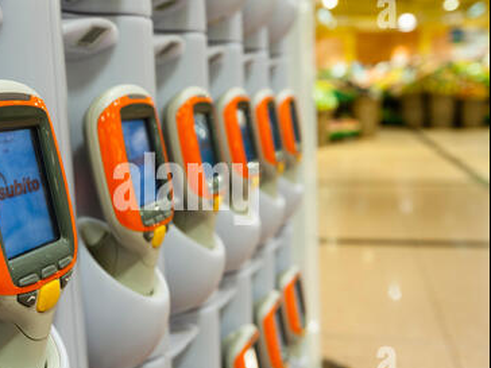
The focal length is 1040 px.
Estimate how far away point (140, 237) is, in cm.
70.1
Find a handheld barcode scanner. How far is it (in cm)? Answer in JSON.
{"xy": [3, 216], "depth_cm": 54.0}
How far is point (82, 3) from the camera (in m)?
0.746
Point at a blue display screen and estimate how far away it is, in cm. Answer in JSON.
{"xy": [19, 189], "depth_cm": 55.6}
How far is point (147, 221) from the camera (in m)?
0.701
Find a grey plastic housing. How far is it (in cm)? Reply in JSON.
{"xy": [118, 314], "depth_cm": 72.9}
